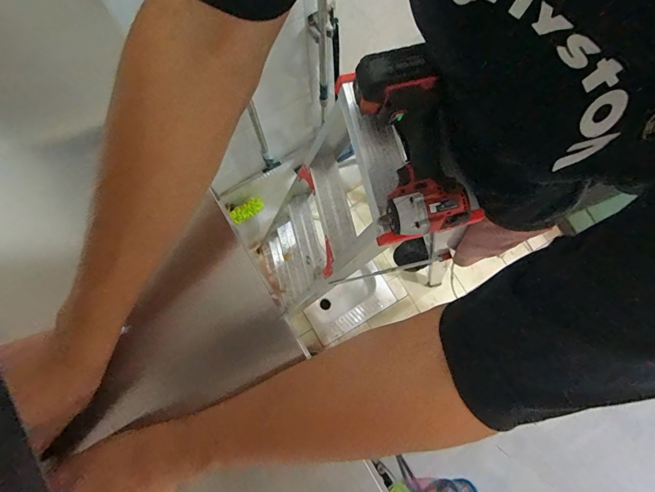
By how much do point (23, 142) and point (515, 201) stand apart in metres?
0.79

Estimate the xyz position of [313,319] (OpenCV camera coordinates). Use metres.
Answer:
(-0.076, 0.406, 2.057)

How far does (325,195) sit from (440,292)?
1220 millimetres

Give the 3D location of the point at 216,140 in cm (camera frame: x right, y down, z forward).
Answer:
(-8.4, -8.1, 28.3)

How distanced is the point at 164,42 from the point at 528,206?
0.46 m

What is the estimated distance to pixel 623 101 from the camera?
0.846 feet

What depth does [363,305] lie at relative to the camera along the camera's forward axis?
78.63 inches

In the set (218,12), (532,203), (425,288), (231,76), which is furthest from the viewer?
(425,288)

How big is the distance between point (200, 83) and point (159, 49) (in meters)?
0.03

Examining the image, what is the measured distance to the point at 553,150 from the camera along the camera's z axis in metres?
0.46

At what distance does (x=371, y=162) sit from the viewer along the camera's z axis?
0.58 metres

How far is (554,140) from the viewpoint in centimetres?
46.1

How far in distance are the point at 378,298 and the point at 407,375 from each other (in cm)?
180.6

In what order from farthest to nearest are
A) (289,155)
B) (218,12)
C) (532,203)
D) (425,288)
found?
1. (425,288)
2. (289,155)
3. (532,203)
4. (218,12)

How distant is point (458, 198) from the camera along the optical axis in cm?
49.9

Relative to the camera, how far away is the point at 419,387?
9.27 inches

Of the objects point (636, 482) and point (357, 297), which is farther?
point (357, 297)

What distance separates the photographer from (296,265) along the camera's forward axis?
4.579 feet

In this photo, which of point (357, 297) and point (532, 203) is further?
point (357, 297)

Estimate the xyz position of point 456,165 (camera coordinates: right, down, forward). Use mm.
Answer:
(185, -115, 532)

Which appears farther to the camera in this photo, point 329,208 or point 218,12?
point 329,208

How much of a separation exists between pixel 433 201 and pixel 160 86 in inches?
14.30

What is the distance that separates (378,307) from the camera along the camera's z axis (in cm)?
199.3
